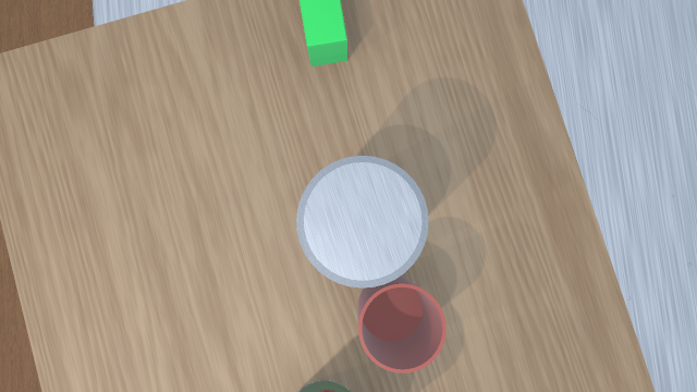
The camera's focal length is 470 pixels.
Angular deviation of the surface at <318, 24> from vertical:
90°
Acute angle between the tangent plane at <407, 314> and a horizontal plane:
0°
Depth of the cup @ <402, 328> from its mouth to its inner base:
2.6 in
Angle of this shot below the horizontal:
86°
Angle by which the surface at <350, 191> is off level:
0°
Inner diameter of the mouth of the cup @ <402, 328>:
1.8 in
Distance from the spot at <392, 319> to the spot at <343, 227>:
5.3 in
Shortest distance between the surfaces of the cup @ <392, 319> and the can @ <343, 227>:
0.3 in
